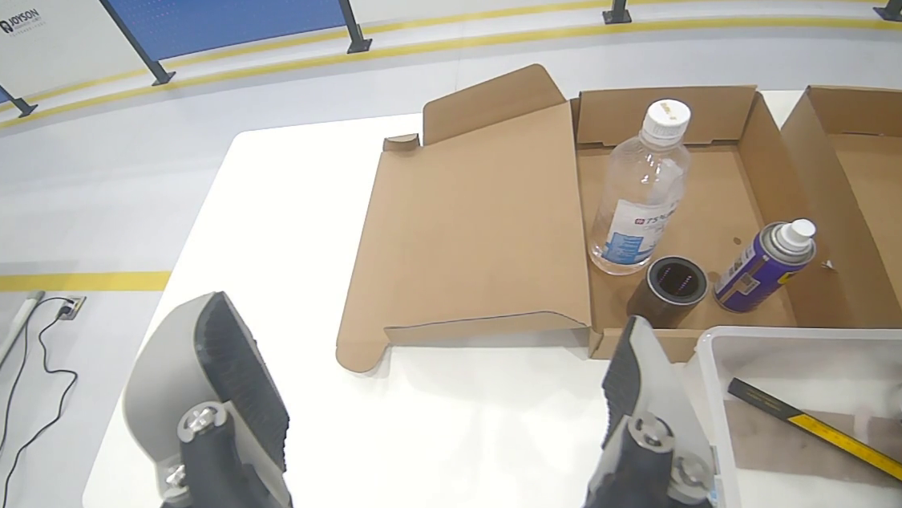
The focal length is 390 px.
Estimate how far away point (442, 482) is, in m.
0.354
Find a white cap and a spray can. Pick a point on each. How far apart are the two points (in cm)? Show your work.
White cap: at (668, 117), depth ≈ 27.2 cm
Spray can: at (782, 249), depth ≈ 29.7 cm
Offset in the image plane ≈ 14.5 cm
Depth offset = 29.7 - 27.2 = 2.5 cm
Total distance = √(offset in the image plane² + depth offset²) = √(14.5² + 2.5²) = 14.7 cm
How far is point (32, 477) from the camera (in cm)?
125.8
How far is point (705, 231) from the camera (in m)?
0.424
